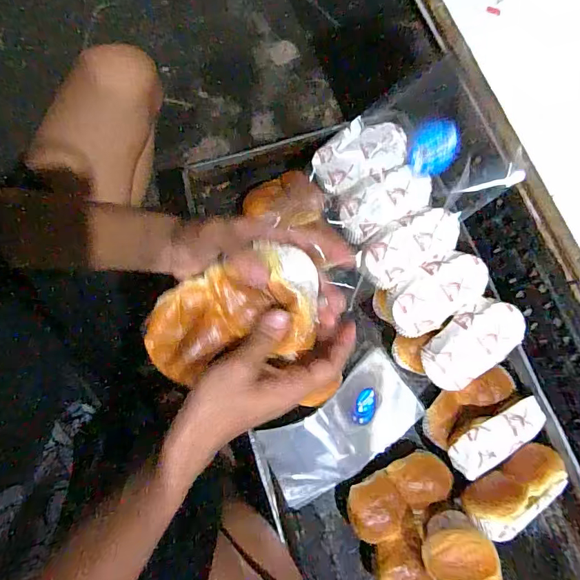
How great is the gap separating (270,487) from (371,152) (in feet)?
1.568

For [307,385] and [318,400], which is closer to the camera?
[307,385]

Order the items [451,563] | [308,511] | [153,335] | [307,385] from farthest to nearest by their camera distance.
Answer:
[308,511], [451,563], [153,335], [307,385]

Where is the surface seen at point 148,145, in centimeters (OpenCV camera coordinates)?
(-18.6, -19.0, 52.8)

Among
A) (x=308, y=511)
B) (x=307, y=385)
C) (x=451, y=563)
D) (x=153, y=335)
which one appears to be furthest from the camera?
(x=308, y=511)

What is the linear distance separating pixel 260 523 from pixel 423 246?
39.9 centimetres

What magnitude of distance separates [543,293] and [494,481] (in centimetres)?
24.9

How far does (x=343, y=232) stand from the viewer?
0.594 m

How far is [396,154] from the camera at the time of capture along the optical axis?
0.595 metres

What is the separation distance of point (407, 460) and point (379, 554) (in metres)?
0.116

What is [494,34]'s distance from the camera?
0.587 meters

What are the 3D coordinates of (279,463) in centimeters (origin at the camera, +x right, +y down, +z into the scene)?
(-1.6, 23.1, 58.1)

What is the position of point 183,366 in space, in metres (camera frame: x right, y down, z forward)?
(-0.082, 0.058, 0.324)

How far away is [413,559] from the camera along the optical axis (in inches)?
21.29

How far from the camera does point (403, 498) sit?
554 millimetres

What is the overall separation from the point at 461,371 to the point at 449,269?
0.132 metres

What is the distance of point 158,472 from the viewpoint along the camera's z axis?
0.937ft

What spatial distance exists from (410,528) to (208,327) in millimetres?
414

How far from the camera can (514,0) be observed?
60.4 cm

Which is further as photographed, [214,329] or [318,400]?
[318,400]

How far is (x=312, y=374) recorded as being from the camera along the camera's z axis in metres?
0.293

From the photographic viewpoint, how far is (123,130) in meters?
0.493

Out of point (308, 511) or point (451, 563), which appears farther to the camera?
point (308, 511)
